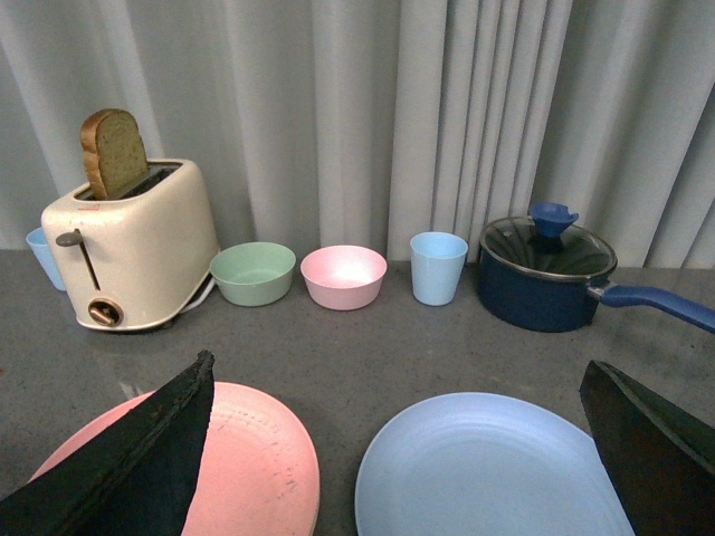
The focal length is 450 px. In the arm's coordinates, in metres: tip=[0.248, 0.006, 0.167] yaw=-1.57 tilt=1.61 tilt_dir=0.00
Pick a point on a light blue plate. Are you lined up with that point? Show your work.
Light blue plate: pixel (473, 463)
Spot straight below the gripper: below the picture
Gap right in the picture ≈ 0.086 m
Gap up in the picture ≈ 0.189 m
Picture right, in the arm's axes = (cos(yaw), sin(yaw)) = (cos(-1.57), sin(-1.57)) = (0.001, -1.000)
Picture up, in the arm's axes = (-sin(yaw), cos(yaw)) = (1.000, 0.001)
Move = gap right × picture right + gap up × picture up = 0.086 × (0.001, -1.000) + 0.189 × (1.000, 0.001) = (0.189, -0.086) m
Goal = tip + move = (0.248, 0.006) + (0.189, -0.086) = (0.437, -0.080) m
Length of the move = √(0.189² + (-0.086)²) = 0.208 m
Lined up (within 0.02 m)? 0.208 ≥ 0.02, so no
